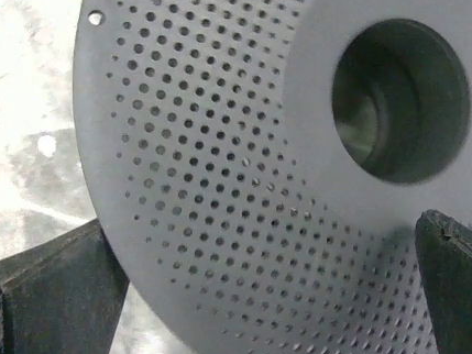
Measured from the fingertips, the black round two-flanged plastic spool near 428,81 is 0.071 m away.
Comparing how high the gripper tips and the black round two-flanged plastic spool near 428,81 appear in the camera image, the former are lower.
